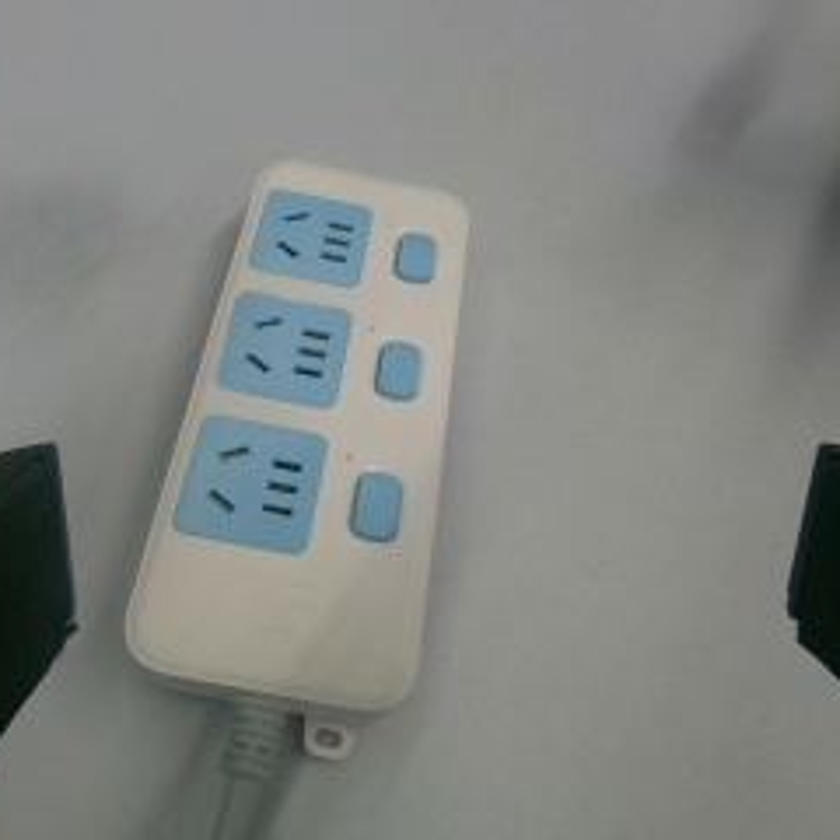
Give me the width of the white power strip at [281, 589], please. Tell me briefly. Best guess: 2.7 inches.
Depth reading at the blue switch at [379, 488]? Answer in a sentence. It's 7.9 inches away.
